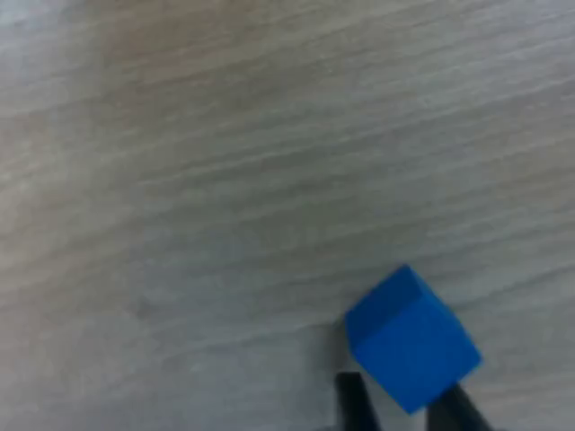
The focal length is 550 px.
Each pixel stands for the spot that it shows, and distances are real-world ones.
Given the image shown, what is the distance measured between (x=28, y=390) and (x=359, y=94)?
0.138 metres

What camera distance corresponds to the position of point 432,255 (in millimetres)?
163

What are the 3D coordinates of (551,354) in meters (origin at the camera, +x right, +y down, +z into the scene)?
(0.081, 0.042, 0.171)

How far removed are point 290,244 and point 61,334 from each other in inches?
3.01

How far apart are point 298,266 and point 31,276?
80 mm

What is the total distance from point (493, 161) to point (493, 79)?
22 mm

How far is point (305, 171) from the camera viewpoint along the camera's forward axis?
157mm

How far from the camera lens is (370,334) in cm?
14.4

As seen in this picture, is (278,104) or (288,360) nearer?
(278,104)

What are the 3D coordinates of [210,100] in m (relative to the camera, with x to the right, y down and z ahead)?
(-0.021, -0.032, 0.152)

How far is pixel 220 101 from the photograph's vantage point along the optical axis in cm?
15.2

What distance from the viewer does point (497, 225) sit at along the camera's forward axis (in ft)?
0.525

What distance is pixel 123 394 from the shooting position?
176 mm

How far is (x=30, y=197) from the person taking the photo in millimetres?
160

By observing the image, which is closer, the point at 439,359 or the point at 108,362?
the point at 439,359

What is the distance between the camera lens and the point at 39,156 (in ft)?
0.516

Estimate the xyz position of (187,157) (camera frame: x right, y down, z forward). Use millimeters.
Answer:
(-28, -17, 157)

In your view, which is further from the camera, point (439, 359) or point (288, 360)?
point (288, 360)

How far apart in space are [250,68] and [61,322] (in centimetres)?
9.6

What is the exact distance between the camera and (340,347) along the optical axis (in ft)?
0.561

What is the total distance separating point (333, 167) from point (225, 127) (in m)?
0.033
